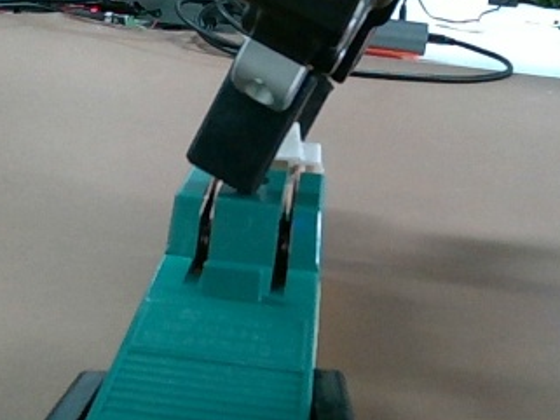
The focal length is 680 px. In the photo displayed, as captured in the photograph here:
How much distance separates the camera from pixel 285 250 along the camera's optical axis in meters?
0.188

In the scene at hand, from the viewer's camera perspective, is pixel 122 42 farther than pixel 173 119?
Yes

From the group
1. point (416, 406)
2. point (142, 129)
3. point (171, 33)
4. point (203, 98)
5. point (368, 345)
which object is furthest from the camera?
point (171, 33)

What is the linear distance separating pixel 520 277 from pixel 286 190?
117 mm

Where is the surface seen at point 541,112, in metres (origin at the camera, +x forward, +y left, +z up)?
(0.487, -0.188, 0.071)

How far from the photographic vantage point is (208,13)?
63.2 cm

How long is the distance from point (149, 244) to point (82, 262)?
0.027 m

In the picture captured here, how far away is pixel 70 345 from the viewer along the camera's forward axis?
200mm

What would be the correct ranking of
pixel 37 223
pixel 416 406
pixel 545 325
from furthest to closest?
pixel 37 223, pixel 545 325, pixel 416 406

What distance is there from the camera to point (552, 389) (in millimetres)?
203

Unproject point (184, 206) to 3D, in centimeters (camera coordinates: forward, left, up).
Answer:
(18.6, 2.7, 0.1)

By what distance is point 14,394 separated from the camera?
17.8 cm

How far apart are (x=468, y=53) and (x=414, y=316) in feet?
1.577

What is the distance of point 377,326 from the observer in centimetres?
22.3

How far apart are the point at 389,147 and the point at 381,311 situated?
0.174 meters

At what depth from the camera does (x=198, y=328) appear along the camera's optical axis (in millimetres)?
159

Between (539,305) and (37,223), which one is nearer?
(539,305)

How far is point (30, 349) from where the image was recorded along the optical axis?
19.6 cm

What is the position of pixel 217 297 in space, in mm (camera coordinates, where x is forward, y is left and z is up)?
(171, 16, -22)

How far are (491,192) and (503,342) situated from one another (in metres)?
0.134

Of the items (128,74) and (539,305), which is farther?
(128,74)

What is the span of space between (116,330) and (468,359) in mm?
109

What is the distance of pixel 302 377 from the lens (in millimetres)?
147
